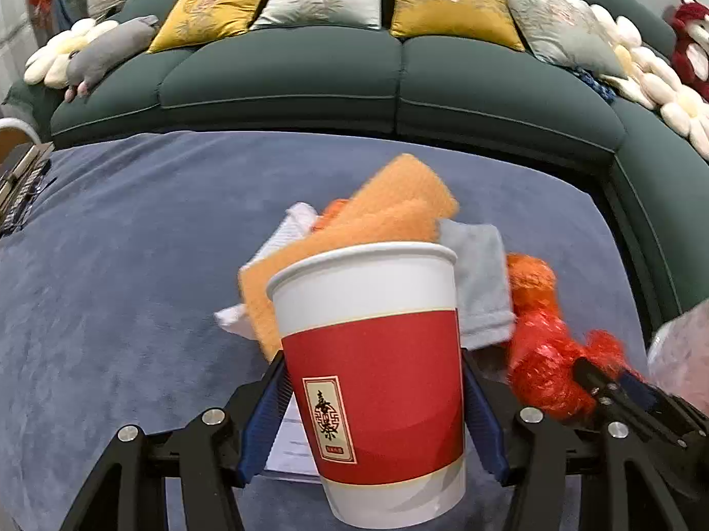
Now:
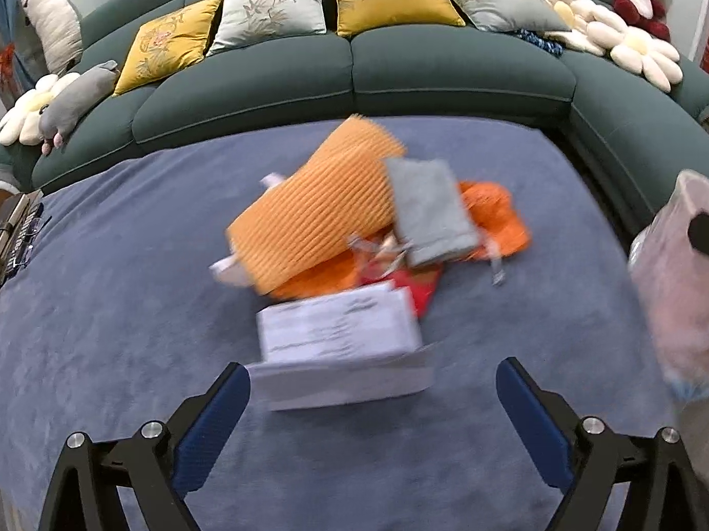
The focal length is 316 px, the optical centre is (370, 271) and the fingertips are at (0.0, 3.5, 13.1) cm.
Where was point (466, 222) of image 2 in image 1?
[509, 309]
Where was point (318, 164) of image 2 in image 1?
[363, 216]
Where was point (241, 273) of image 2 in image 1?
[247, 327]
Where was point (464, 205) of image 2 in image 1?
[509, 285]
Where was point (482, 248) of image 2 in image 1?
[516, 337]
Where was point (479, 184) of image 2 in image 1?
[527, 261]
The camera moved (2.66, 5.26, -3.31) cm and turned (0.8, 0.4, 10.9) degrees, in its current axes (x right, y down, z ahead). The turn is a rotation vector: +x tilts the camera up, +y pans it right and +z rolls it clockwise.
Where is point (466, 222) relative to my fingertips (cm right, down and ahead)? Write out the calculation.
Match in image 1: (509, 309)
Lens distortion: small
With the camera's turn undone = (509, 309) rotated by (-0.8, -0.4, -10.9) degrees = (512, 287)
Shift in y = 287 − 222 = 65 px
Pixels from centre = 287 − 271 = 16 px
Depth = (focal length × move down − pixels from centre × move ahead) ÷ shift = (316 × 5.26 − 16 × (-3.31)) ÷ 65 = (1662.16 − (-52.96)) ÷ 65 = 1715.12 ÷ 65 = 26.4 cm
Right of the camera ≈ 8.4 cm
Down from the camera ≈ -4.2 cm
From the fingertips = (right, down, depth) − fingertips = (8.4, -4.2, 26.4) − (0.0, 3.5, 13.1) = (8.4, -7.7, 13.3) cm
Between the fingers? no
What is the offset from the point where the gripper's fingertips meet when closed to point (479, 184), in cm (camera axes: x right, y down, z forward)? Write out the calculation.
Match in image 1: (527, 261)
Lens distortion: significant, but it mostly cancels in the depth
With the camera's turn undone = (527, 261) rotated by (-0.8, -0.4, -10.9) degrees = (520, 236)
Shift in y = 236 − 184 = 52 px
Pixels from centre = 236 − 271 = -35 px
Depth = (focal length × move down − pixels from centre × move ahead) ÷ shift = (316 × 5.26 − (-35) × (-3.31)) ÷ 52 = (1662.16 − 115.85) ÷ 52 = 1546.31 ÷ 52 = 29.7 cm
Right of the camera ≈ 10.9 cm
Down from the camera ≈ -8.7 cm
From the fingertips = (right, down, depth) − fingertips = (10.9, -8.7, 29.7) − (0.0, 3.5, 13.1) = (10.9, -12.2, 16.6) cm
Between the fingers? no
